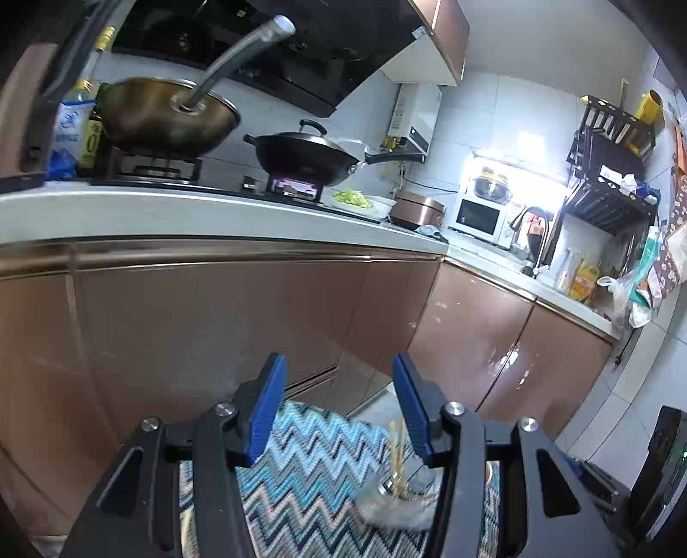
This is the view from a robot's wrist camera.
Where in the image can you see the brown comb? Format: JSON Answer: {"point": null}
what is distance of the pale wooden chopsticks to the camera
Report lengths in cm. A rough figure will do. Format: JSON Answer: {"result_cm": 25}
